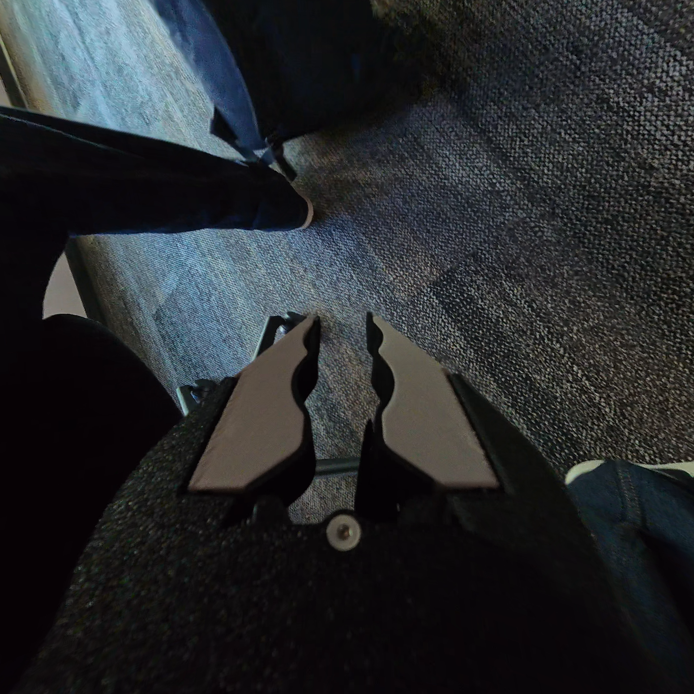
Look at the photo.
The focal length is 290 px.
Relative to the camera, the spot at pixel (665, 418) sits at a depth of 41.8 cm.
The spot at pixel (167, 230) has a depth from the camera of 49.3 cm.
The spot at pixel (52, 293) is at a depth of 110.3 cm.
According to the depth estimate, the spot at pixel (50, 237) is 36.1 cm from the camera.
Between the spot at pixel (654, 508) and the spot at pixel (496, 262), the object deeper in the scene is the spot at pixel (496, 262).
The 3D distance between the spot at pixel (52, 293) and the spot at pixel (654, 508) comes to 165.5 cm.
